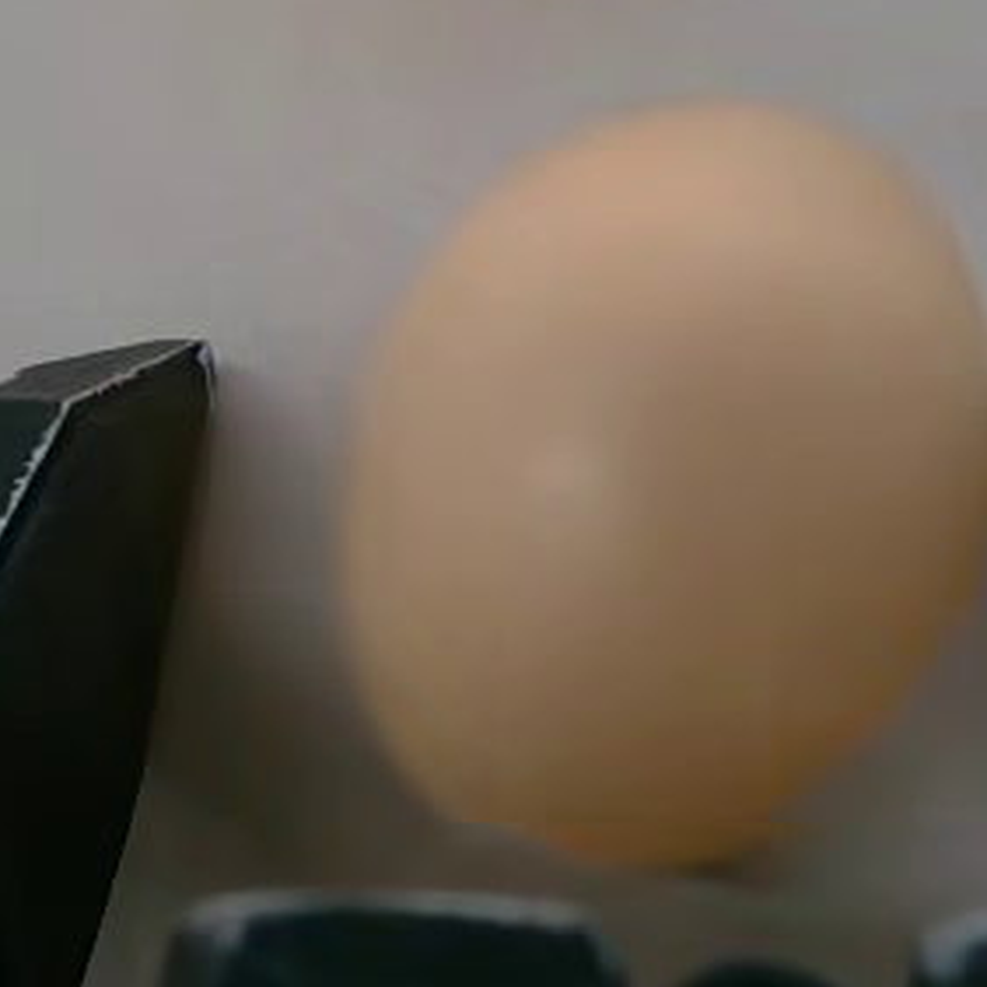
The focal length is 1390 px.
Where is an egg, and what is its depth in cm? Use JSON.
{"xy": [673, 421], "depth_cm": 7.4}
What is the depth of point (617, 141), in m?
0.087
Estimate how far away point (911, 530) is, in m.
0.078
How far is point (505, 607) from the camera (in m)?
0.074
